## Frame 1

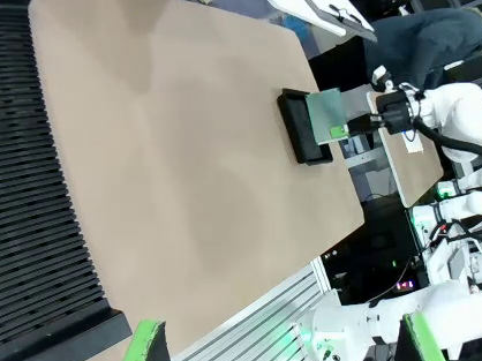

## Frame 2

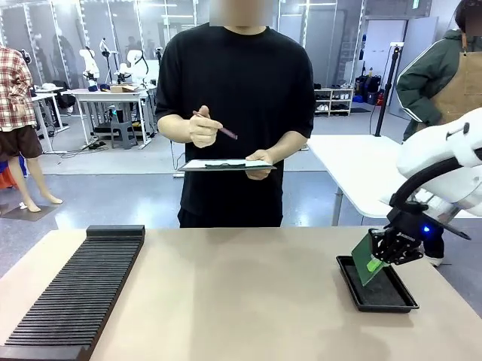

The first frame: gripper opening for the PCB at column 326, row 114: 3.2 inches.
